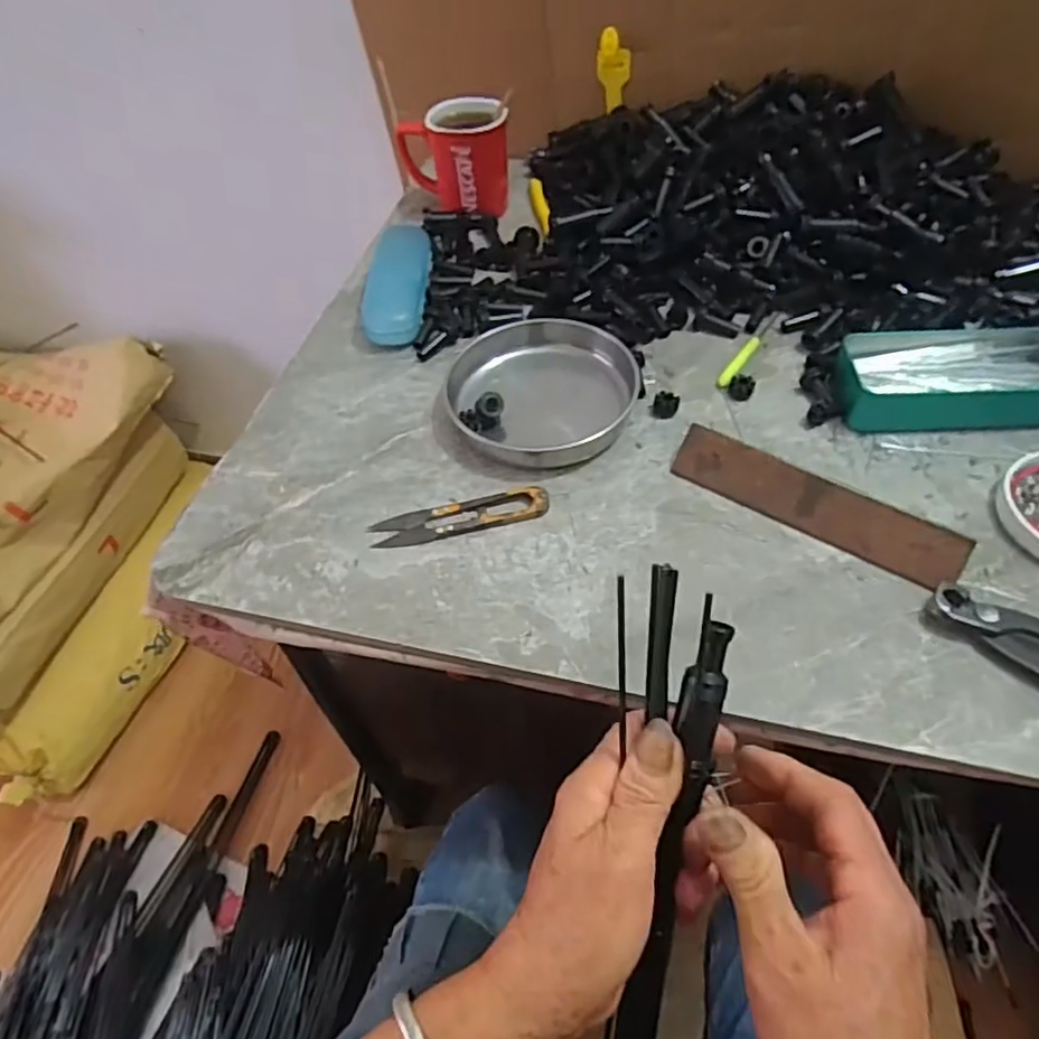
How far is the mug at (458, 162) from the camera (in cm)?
67.1
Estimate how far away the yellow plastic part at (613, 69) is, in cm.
68.8
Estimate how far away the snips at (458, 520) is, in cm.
45.7
